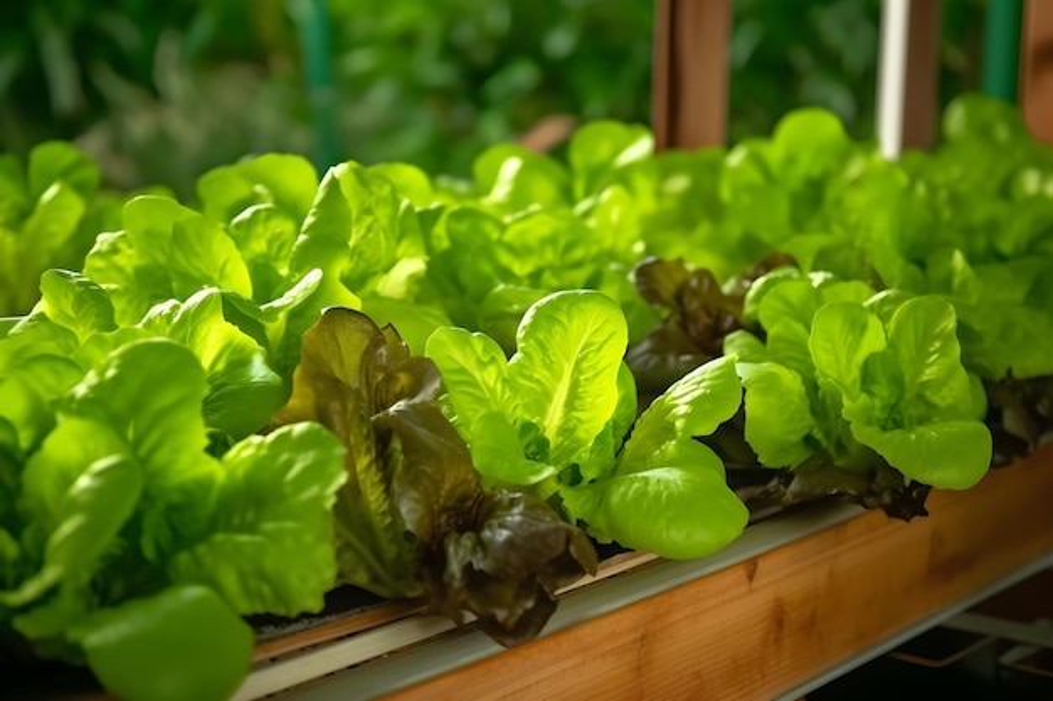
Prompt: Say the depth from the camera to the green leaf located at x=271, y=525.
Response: Approximately 0.970m.

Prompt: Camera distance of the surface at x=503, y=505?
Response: Approximately 1.086m.

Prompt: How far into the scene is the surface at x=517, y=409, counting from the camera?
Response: 1.160m or so.

